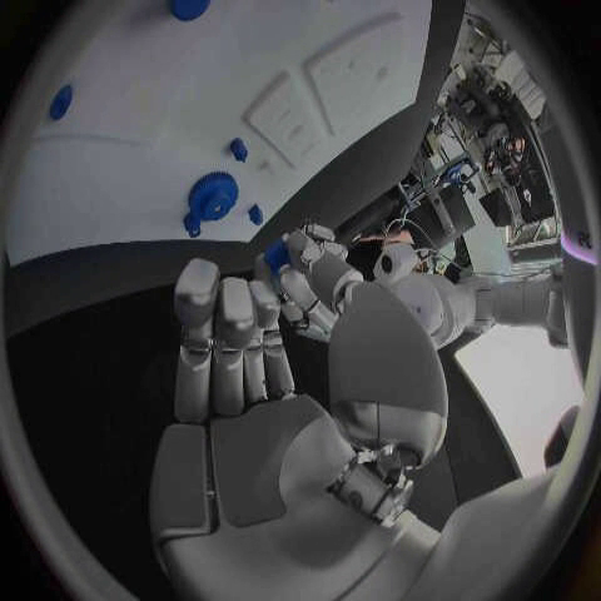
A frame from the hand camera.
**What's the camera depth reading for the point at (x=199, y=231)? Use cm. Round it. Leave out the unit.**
18

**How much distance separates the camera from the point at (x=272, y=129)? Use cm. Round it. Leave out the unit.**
14

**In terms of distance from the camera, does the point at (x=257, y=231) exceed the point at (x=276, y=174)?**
yes

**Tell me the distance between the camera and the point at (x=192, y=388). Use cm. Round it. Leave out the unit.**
7

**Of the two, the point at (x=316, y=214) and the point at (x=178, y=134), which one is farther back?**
point at (x=316, y=214)

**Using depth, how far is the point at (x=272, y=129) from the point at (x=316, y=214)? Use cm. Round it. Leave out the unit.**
30

